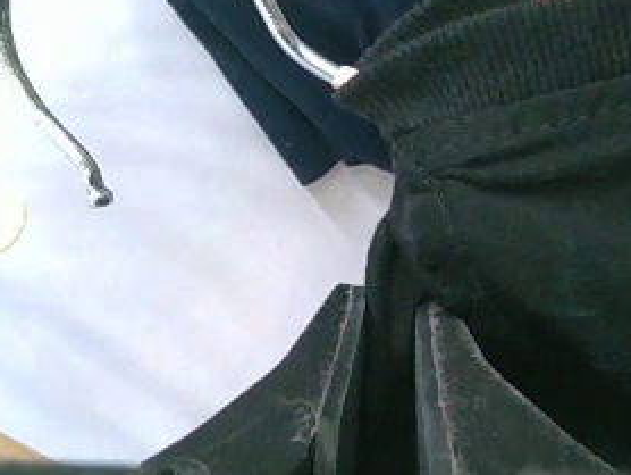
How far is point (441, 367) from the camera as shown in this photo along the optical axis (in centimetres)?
10.7

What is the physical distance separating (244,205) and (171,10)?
0.173 meters

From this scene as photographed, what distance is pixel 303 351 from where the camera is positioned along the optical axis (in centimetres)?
11.5

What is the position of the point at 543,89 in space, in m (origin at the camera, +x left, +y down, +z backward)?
(-0.031, -0.020, -0.118)

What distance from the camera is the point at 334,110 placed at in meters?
0.683

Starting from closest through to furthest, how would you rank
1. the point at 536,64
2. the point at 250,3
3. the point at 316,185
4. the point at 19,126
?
the point at 536,64, the point at 250,3, the point at 19,126, the point at 316,185

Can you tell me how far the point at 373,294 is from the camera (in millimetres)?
137

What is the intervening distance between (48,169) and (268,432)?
2.166ft

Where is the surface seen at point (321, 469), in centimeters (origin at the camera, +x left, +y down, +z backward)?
(-0.1, 2.0, -7.9)

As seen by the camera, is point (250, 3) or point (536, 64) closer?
point (536, 64)

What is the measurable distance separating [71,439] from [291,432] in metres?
0.762

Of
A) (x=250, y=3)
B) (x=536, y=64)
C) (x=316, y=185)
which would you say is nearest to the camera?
(x=536, y=64)

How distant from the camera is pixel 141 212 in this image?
0.743m

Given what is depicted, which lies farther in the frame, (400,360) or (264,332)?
(264,332)

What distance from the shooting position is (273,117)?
2.298 feet

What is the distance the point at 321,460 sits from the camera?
8.2 cm

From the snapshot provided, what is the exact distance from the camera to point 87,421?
2.626 ft

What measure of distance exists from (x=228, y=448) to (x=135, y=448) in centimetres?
77.3

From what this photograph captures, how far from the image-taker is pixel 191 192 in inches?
29.37

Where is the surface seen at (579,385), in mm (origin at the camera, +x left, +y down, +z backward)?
(-41, 23, -135)

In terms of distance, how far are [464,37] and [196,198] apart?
641 millimetres

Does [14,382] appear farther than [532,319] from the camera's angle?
Yes

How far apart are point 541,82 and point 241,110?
625mm
